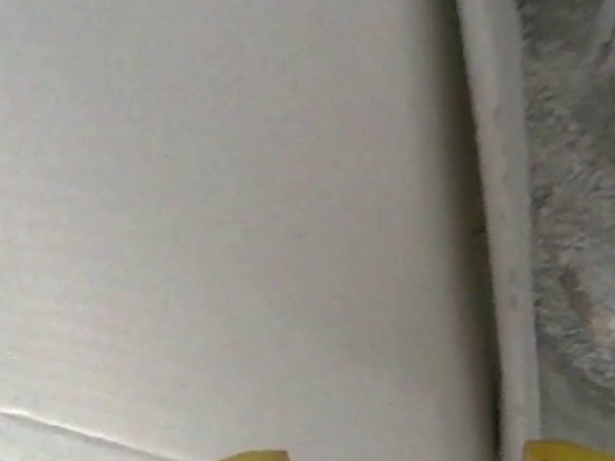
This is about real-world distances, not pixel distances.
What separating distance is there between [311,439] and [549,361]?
44 millimetres

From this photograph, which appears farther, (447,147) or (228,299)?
(228,299)

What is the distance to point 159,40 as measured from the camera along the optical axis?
13.0 centimetres

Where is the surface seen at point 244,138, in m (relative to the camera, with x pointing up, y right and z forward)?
(0.015, -0.010, 0.132)

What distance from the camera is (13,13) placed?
14.2 cm

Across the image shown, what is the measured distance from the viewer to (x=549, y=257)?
0.426ft

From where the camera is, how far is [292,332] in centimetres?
14.3

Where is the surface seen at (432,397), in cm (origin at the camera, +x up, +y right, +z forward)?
(-2.8, 2.1, 13.5)

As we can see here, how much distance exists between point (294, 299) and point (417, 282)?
0.89 inches

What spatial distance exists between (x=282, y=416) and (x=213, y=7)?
0.07m

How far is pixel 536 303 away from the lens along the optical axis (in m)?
0.13

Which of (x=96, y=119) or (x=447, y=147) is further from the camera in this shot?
(x=96, y=119)

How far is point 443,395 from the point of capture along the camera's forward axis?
0.441 ft

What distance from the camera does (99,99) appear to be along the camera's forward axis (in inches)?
5.52

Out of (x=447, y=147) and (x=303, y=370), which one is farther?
(x=303, y=370)

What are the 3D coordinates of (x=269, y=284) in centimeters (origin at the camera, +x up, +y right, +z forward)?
(-0.9, -0.6, 14.1)

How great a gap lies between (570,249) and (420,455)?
0.04 metres

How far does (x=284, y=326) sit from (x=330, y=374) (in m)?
0.01

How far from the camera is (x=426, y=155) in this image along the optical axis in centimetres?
12.1

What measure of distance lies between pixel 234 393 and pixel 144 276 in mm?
27

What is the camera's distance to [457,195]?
0.406 ft
